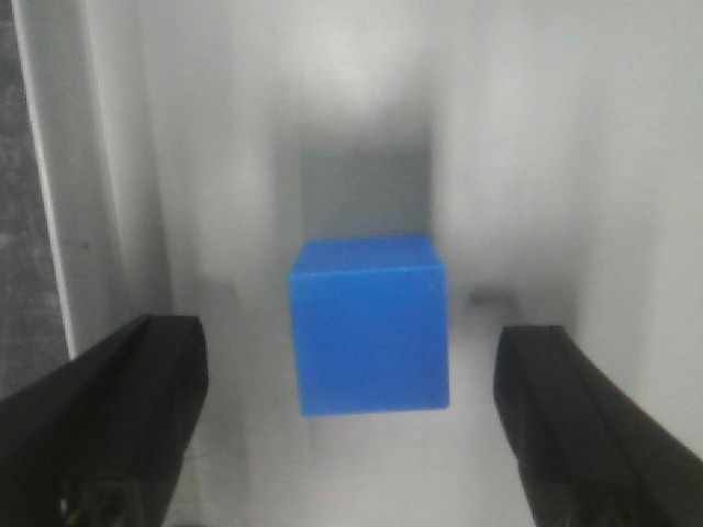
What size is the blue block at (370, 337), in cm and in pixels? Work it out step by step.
Real size ≈ 4.6 cm
Endpoints: (365, 238), (375, 411)
Apparent size = √((375 − 365)² + (411 − 238)²) = 173 px
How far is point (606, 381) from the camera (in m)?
0.10
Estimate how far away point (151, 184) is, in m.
0.15
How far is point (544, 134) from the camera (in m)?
0.15
